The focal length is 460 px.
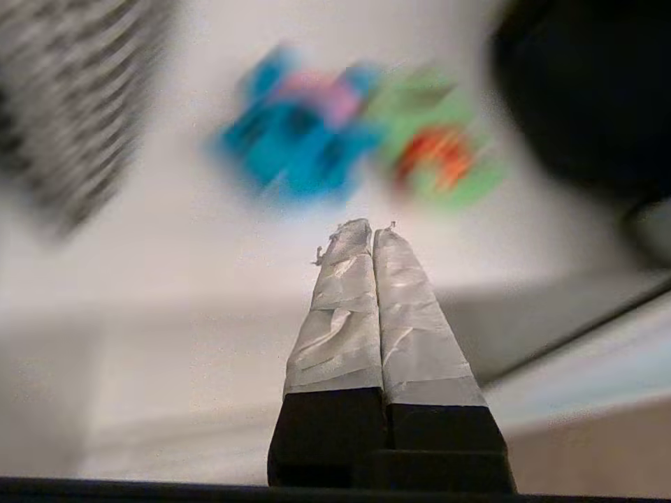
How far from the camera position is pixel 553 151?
2.011 feet

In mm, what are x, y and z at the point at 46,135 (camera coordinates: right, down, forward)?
(-176, -70, 272)

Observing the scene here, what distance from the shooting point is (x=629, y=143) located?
0.547 m

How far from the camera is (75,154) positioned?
0.292 metres

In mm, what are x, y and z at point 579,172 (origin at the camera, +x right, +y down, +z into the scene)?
(312, -101, 591)

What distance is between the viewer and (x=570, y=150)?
0.594 meters

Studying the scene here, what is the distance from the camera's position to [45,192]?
0.316 metres

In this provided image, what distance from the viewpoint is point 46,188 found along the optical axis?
1.025 ft

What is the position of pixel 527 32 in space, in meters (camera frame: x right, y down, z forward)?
(0.272, -0.311, 0.655)

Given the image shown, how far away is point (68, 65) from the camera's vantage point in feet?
0.804

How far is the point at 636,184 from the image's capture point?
1.806 feet

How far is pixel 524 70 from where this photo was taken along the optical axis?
2.143ft
